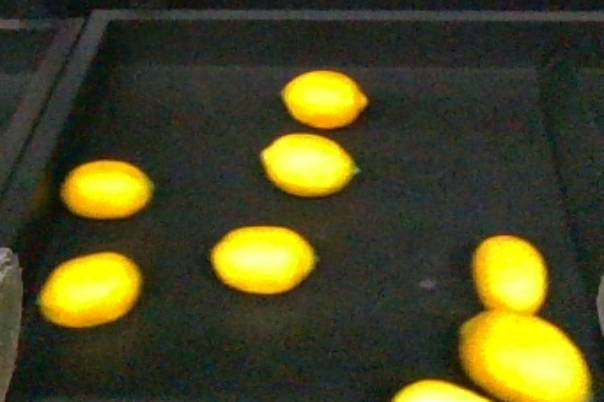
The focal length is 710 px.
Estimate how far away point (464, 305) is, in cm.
61.2
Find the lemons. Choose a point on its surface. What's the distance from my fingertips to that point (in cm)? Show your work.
Where the fingertips would meet: at (307, 280), depth ≈ 10.0 cm
Lemons: at (266, 257), depth ≈ 61.0 cm
Forward = object depth − fingertip depth = 61.0 − 10.0 = 51.0 cm
Right of the fingertips ≈ 0.5 cm
Down from the fingertips ≈ 9.5 cm
Distance = √(forward² + right² + down²) = √(51.0² + 0.5² + 9.5²) = 51.9 cm
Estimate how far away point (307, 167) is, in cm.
70.6
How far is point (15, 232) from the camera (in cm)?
61.7
